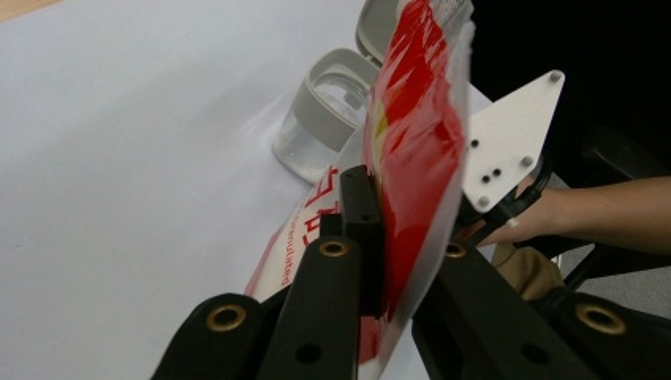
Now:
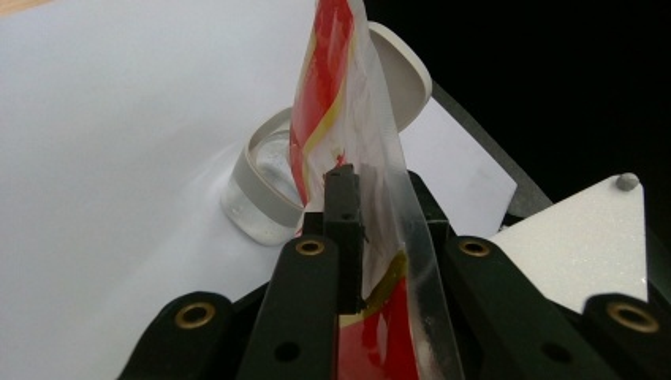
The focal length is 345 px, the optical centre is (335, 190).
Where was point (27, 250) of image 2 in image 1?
[117, 190]
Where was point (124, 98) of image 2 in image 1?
[177, 64]
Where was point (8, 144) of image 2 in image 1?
[89, 103]
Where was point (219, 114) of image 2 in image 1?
[259, 77]
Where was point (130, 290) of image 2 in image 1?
[205, 223]
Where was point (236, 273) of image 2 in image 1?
[293, 209]
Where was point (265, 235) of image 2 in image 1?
[318, 172]
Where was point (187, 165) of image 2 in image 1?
[239, 119]
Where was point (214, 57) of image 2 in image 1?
[248, 29]
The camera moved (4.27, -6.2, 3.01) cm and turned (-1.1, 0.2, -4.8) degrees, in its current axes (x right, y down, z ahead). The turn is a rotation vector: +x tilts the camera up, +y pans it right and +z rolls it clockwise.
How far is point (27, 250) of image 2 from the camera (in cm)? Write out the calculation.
Match in image 1: (117, 190)
Lens distortion: small
Without the rotation = (117, 190) rotated by (1.1, -0.2, 4.8) degrees = (116, 165)
Parallax in x = 116 - 27 = 89 px
Pixels from centre = 116 - 335 = -219 px
Depth = (focal length * move right - pixels from centre * move ahead) / parallax = (345 * 4.27 - (-219) * 3.01) / 89 = (1473.15 - (-659.19)) / 89 = 2132.34 / 89 = 24.0 cm
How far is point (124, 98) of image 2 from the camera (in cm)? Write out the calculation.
Match in image 1: (177, 64)
Lens distortion: small
Without the rotation = (177, 64) rotated by (1.1, -0.2, 4.8) degrees = (186, 43)
Parallax in x = 186 - 124 = 62 px
Pixels from centre = 186 - 335 = -149 px
Depth = (focal length * move right - pixels from centre * move ahead) / parallax = (345 * 4.27 - (-149) * 3.01) / 62 = (1473.15 - (-448.49)) / 62 = 1921.64 / 62 = 31.0 cm
